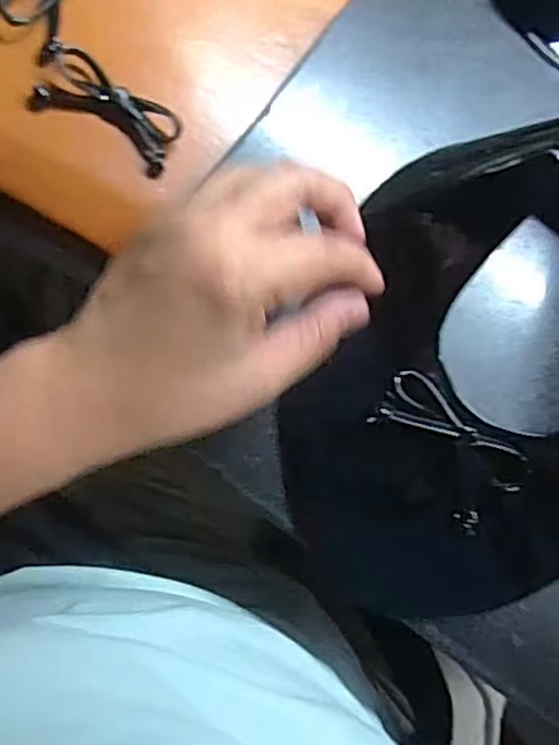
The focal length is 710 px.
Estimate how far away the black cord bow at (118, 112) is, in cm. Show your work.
Edge pixels: (39, 65), (176, 142)
Physical size ≈ 7.8 cm
Size in pixels = √((176 − 39)² + (142 − 65)²) = 157 px
Depth = focal length × physical size ÷ size in pixels = 710 × 7.8 ÷ 157 = 35.3 cm
